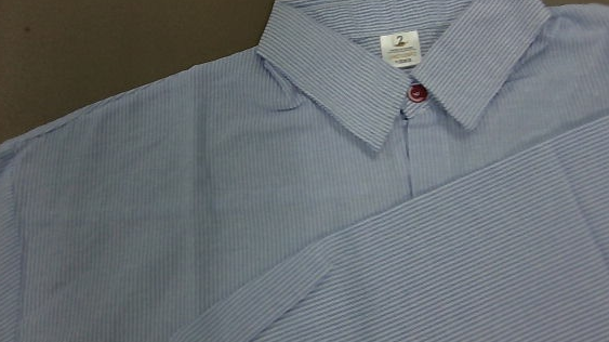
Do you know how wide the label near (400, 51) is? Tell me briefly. The true width of the label near (400, 51) is 0.025 meters.
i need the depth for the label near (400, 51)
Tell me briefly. The camera is separated from the label near (400, 51) by 0.337 meters.
